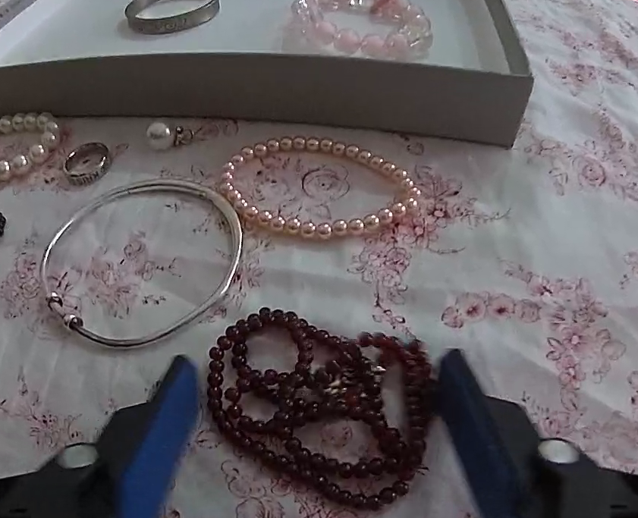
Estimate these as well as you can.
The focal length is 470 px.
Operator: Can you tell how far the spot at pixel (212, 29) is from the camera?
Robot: Looks like 24.8 cm.
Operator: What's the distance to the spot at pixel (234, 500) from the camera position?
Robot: 10.5 cm, roughly.
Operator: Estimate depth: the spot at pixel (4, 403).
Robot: It's about 11.8 cm away.
